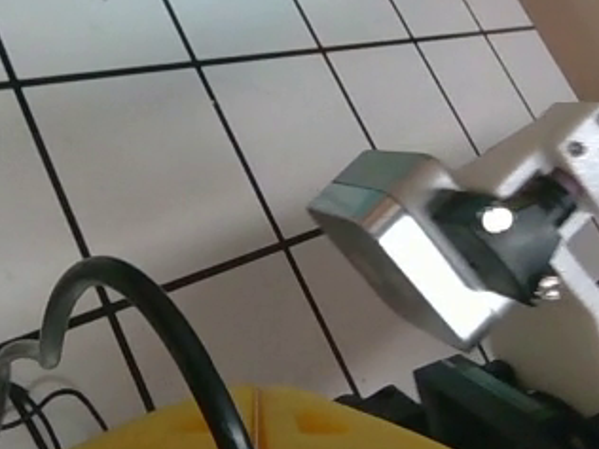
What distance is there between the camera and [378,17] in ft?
1.622

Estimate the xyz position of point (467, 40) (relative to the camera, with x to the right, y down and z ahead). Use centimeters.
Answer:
(12.5, -13.8, 56.0)

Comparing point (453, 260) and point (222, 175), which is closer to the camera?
point (453, 260)

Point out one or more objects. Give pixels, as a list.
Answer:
- black cable [201,360]

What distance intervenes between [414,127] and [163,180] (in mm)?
197

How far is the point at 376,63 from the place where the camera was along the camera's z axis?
47.1cm

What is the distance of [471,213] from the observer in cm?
15.4

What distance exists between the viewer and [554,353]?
18.1cm

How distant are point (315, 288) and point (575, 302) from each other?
198mm

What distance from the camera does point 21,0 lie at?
12.30 inches

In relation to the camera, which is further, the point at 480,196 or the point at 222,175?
the point at 222,175

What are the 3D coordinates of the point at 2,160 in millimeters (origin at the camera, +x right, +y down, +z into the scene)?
(-114, -24, 278)

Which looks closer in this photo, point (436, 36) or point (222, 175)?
point (222, 175)

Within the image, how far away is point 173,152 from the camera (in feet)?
1.098

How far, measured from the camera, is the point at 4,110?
0.941ft

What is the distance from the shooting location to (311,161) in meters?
0.393

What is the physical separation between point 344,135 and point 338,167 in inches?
0.96
